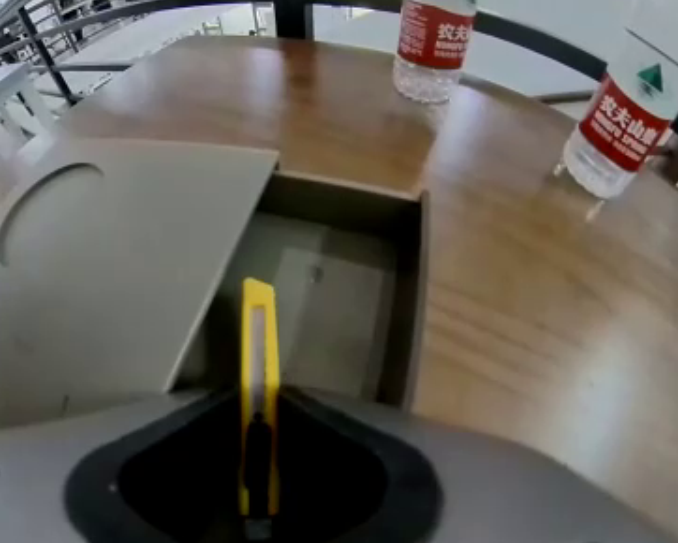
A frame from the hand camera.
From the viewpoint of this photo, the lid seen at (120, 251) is 0.10 meters away.
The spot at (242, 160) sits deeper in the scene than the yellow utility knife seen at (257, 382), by 0.03 meters.
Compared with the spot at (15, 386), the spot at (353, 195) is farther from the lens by 0.08 meters.
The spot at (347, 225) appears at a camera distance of 0.16 meters.
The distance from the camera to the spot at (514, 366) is 0.14 meters.
